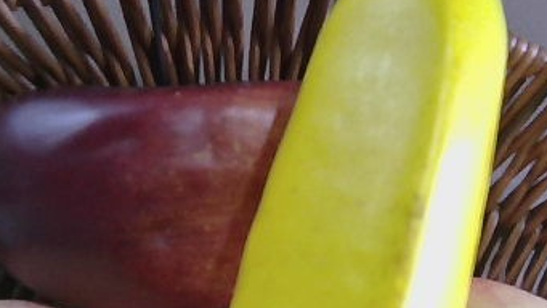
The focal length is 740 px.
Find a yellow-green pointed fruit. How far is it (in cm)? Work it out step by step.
Position in the image: (363, 239)
Opposite edges: (244, 252), (467, 289)
Apparent span = sqrt((467 - 244)**2 + (289 - 252)**2) = 226 px
True span ~ 3.8 cm
Distance from the camera = focal length * true span / apparent span = 740 * 3.8 / 226 = 12.4 cm
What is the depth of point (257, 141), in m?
0.16
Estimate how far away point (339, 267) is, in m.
0.11
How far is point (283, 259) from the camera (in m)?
0.12
